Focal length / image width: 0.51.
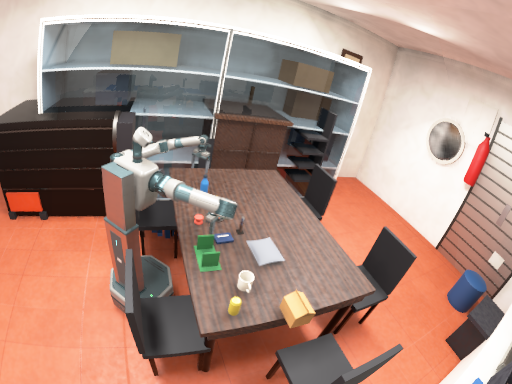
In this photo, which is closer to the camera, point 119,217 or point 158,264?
point 119,217

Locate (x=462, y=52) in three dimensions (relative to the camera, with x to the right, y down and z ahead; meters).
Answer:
(3.038, -2.052, 2.568)

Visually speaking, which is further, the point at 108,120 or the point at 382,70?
the point at 382,70

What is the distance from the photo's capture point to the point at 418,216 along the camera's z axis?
416.9cm

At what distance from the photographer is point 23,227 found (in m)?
2.252

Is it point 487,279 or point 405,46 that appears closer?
point 487,279

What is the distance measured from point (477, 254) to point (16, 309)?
587.1cm

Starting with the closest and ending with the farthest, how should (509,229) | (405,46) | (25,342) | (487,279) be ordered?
1. (25,342)
2. (509,229)
3. (487,279)
4. (405,46)

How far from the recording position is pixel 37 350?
4.132ft

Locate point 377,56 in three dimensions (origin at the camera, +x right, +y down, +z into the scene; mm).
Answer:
(2388, -2663, 4239)

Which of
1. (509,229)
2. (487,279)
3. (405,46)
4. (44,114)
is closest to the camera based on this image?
(44,114)

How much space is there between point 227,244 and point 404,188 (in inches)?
161.96

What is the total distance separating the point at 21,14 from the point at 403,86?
262.31 inches

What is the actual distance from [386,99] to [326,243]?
4219 mm

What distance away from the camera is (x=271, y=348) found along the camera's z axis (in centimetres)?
192.2

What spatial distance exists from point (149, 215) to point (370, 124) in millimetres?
4730

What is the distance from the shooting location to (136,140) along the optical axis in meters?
1.373

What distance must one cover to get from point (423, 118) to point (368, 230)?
236.3cm

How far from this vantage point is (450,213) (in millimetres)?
3534

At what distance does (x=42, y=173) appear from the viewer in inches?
88.76

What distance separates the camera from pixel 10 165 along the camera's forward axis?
2024 mm

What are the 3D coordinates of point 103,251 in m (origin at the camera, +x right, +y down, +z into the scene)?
(-1.631, 0.636, 2.399)

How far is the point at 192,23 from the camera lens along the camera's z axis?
7.642ft
